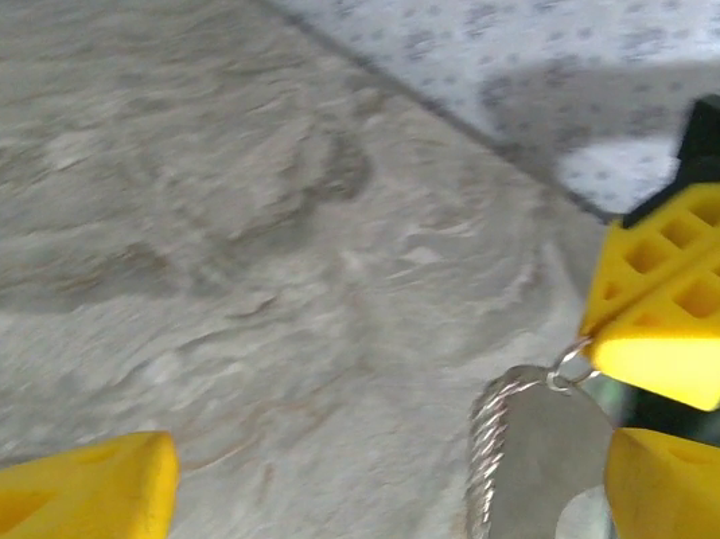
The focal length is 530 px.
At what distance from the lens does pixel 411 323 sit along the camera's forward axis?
410mm

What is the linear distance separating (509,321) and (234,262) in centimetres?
23.1

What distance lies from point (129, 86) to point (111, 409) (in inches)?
12.31

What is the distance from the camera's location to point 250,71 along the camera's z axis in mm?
563

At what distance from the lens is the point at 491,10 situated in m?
0.615

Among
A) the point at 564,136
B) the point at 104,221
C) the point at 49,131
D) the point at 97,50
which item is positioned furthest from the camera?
the point at 564,136

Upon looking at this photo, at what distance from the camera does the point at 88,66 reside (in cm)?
48.0

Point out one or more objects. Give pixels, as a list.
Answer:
- keyring [490,480]

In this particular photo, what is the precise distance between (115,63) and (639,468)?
54.5cm

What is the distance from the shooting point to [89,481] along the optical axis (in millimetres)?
74

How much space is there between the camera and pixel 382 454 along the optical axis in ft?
1.088

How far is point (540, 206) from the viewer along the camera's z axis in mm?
582

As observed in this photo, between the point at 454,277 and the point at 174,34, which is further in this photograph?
the point at 174,34

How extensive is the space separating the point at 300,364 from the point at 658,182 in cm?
51.5

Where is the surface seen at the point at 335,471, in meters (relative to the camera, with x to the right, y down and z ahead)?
(-0.014, 0.120, 0.316)

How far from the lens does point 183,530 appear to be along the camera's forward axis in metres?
0.271

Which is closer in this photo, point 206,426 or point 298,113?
point 206,426

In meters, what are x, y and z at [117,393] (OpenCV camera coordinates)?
(-0.137, 0.070, 0.304)
